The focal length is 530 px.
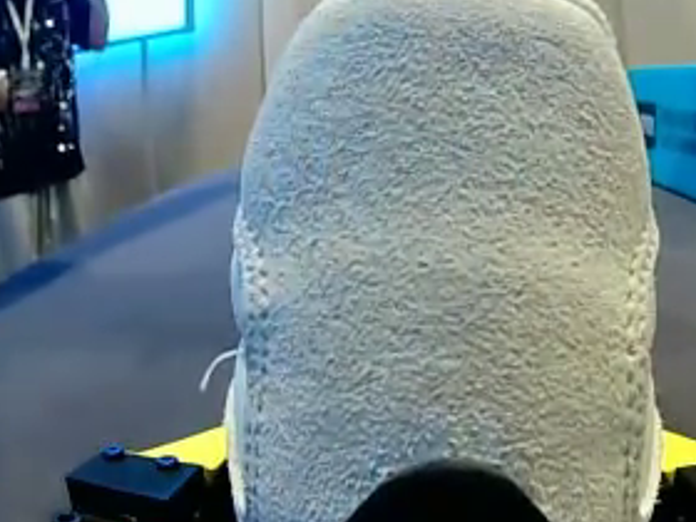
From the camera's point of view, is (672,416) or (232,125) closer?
(672,416)

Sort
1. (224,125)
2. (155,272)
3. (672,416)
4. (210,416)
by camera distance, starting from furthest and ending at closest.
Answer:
1. (224,125)
2. (155,272)
3. (210,416)
4. (672,416)

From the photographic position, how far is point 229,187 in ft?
2.348

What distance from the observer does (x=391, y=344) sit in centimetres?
6.4

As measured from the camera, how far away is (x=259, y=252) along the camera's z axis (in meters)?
0.074

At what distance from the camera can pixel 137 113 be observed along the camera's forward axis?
1.873m

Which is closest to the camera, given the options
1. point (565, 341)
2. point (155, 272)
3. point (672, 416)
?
point (565, 341)

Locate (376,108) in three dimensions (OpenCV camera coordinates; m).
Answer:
(0.003, -0.020, 0.067)

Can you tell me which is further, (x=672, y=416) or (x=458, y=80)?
(x=672, y=416)

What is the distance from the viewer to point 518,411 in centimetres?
6.0

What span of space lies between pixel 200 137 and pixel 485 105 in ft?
6.635

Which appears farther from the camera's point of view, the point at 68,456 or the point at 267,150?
the point at 68,456

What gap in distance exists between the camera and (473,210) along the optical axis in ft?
0.211

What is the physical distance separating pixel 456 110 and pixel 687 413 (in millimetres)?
157

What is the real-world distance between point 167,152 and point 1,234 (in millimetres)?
840

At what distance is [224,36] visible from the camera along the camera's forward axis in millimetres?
1855

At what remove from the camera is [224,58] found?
187.9 centimetres

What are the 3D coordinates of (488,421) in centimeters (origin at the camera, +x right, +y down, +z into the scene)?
(1.7, 2.0, 6.0)

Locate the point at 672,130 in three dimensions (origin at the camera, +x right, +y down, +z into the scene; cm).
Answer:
(34.4, -14.0, 47.0)

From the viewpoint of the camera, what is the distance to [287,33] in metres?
1.812

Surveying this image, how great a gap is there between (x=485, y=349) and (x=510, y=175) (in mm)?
22

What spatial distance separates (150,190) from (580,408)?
6.843ft

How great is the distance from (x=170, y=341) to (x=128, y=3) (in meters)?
1.956
